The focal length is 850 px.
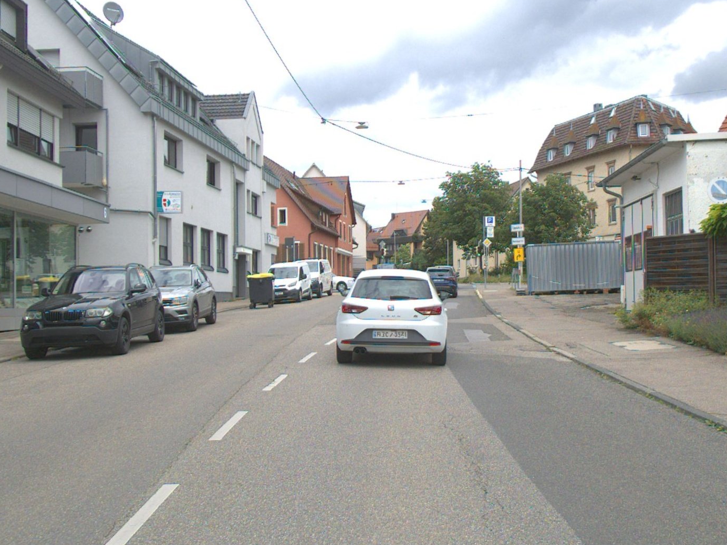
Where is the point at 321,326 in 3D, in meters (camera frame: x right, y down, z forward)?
(-1.07, 1.32, 21.79)

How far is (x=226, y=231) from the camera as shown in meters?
41.8

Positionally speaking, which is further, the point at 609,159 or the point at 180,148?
the point at 609,159

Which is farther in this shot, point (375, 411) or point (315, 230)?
point (315, 230)

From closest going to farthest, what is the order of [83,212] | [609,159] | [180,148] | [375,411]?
[375,411] < [83,212] < [180,148] < [609,159]

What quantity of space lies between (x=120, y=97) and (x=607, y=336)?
21891 mm

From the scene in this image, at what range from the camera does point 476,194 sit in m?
77.6

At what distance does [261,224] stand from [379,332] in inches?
1458

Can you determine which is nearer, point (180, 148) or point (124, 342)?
point (124, 342)

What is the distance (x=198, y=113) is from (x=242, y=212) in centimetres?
659

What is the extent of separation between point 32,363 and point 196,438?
28.0 feet

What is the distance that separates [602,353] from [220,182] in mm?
29501

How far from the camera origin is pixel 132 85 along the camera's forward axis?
3193 cm

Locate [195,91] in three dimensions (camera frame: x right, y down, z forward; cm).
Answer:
(-774, -797, 3953)

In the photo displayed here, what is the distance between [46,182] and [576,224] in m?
53.8

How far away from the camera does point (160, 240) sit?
108 feet

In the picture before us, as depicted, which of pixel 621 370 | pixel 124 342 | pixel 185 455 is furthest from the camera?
pixel 124 342

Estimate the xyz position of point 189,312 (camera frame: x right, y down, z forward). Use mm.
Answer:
(-4264, 933, 21016)

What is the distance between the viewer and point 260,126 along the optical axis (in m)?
49.0

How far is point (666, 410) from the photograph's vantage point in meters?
9.29

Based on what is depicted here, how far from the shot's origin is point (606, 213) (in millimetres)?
76714

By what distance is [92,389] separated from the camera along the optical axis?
11.2 metres

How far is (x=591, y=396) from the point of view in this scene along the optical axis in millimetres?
10330
